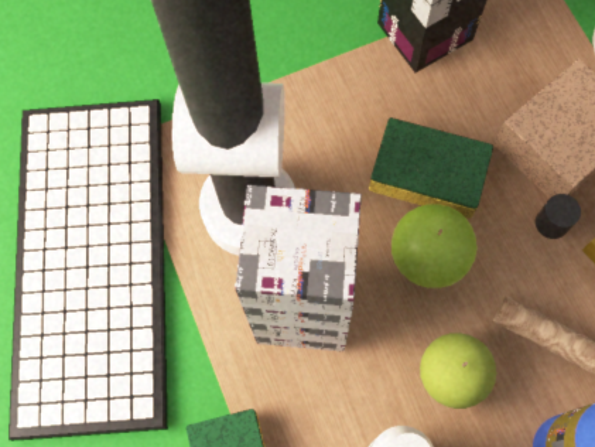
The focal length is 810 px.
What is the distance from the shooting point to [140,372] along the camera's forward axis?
0.675 meters

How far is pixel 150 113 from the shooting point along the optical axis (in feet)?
2.461

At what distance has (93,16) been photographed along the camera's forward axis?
2.629 feet

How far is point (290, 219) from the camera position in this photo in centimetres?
52.1

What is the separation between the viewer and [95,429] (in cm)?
66.1

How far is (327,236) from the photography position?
1.695ft

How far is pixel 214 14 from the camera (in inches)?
15.28

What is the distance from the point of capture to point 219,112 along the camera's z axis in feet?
1.584

